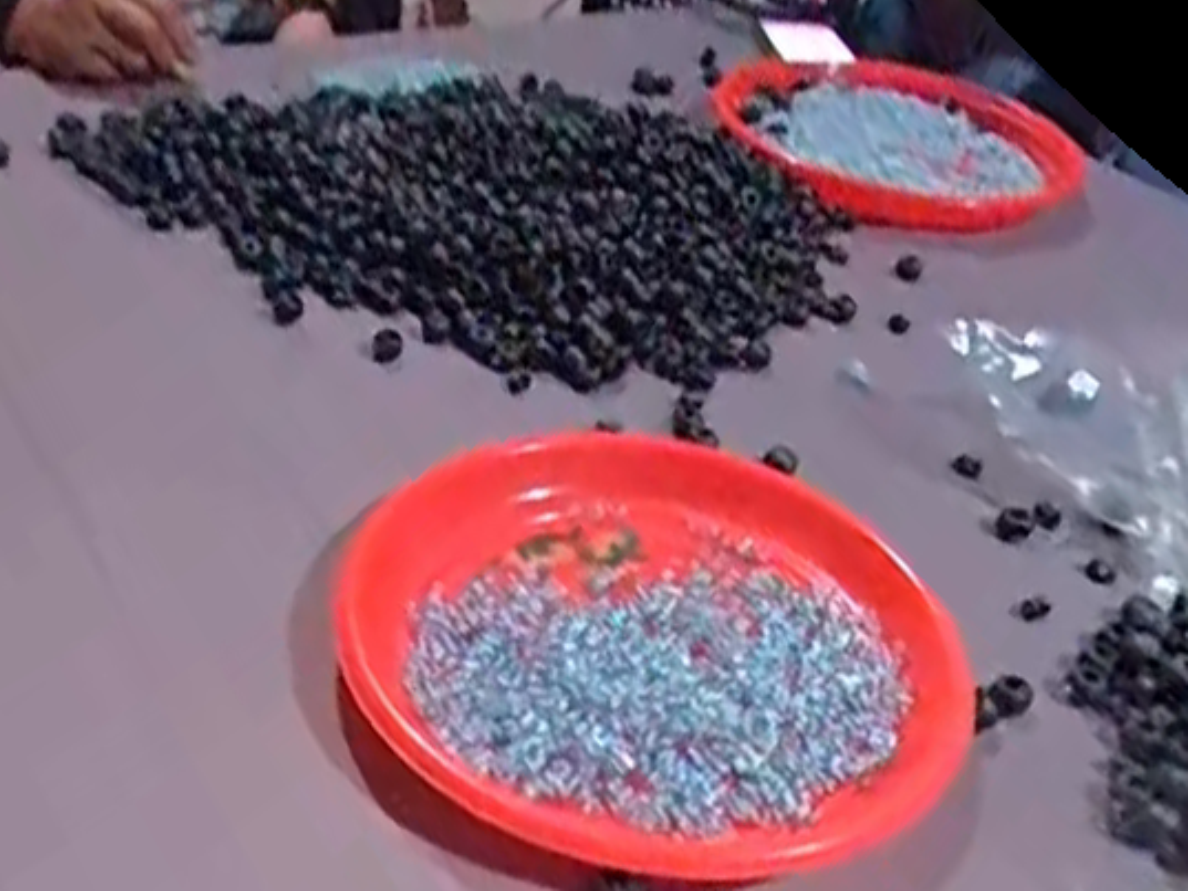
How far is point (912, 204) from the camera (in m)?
0.97
